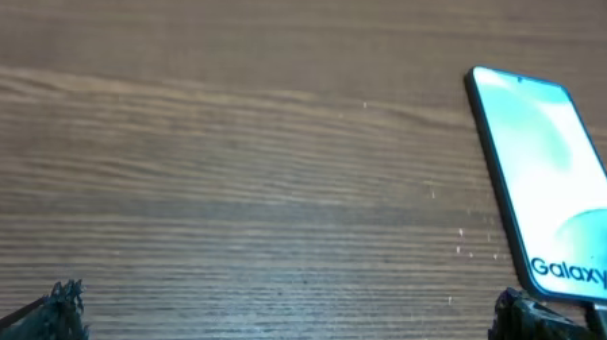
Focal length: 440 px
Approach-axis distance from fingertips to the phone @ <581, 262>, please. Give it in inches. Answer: 4 in
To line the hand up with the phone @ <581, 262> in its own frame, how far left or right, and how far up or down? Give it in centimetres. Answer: 14 cm right / 7 cm down
